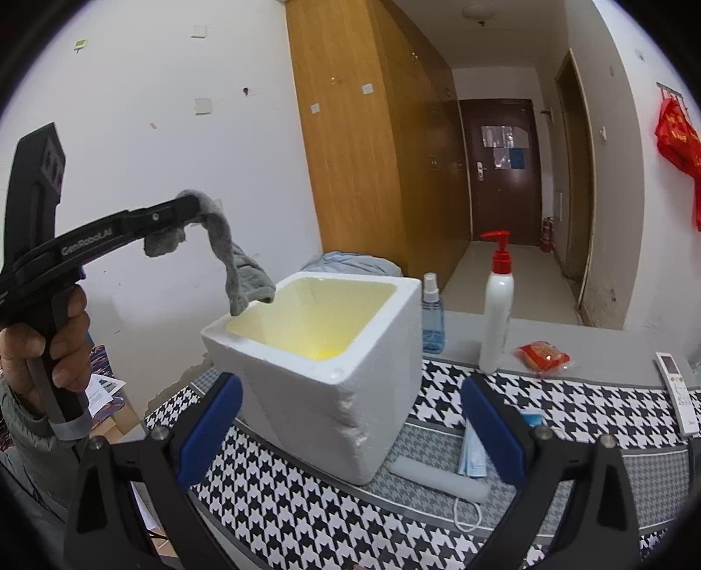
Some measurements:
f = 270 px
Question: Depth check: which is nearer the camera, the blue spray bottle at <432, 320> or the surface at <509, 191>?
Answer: blue spray bottle at <432, 320>

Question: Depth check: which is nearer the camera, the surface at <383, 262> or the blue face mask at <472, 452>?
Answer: blue face mask at <472, 452>

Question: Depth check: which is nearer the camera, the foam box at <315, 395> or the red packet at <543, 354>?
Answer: foam box

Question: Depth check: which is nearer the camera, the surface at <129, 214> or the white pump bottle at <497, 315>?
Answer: surface at <129, 214>

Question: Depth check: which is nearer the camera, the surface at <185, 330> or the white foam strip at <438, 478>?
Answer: white foam strip at <438, 478>

